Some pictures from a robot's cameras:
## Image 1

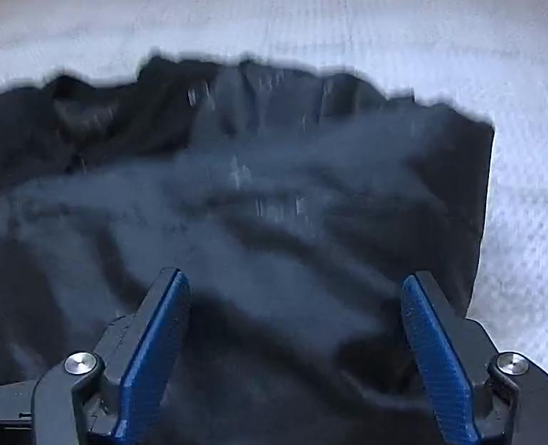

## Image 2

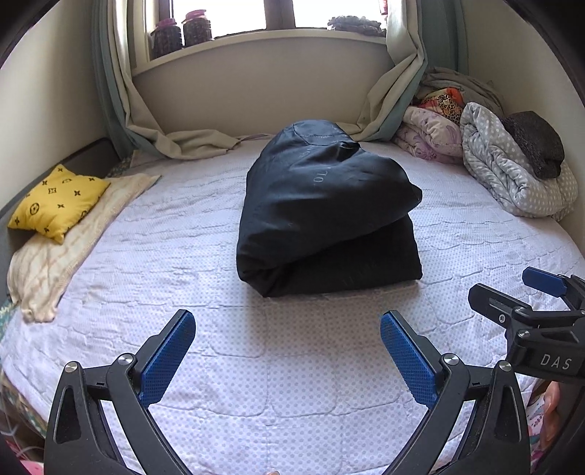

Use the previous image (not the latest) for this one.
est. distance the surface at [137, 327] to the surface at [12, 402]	32 millimetres
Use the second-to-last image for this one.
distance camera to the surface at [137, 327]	89 millimetres
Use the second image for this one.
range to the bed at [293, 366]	224 millimetres
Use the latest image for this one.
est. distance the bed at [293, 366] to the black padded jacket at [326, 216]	166 millimetres
